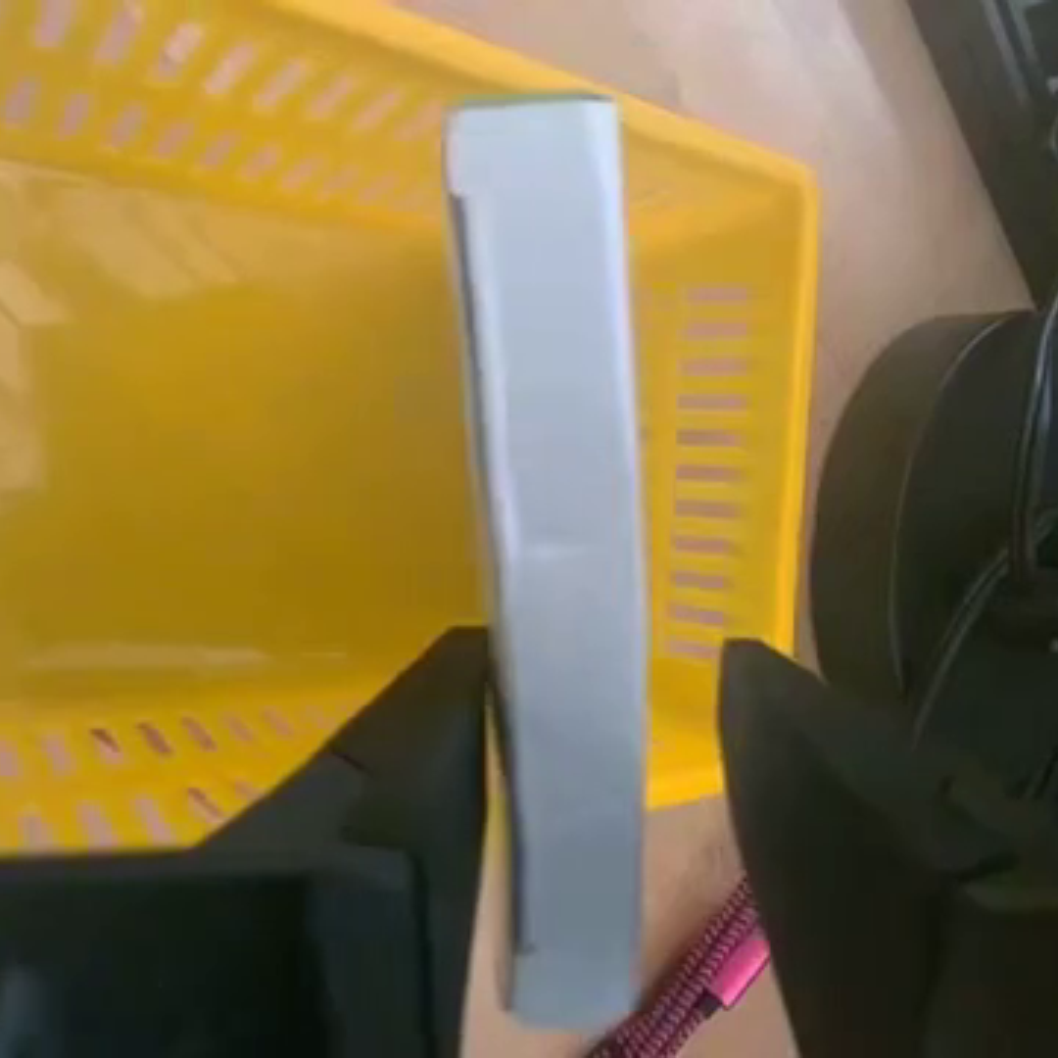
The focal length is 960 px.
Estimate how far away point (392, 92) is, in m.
0.133
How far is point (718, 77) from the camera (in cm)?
23.8
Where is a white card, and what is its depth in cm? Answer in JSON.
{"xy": [551, 530], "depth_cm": 8.3}
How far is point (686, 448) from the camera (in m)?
0.194
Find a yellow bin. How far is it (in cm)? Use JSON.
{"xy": [36, 445], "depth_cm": 15.1}
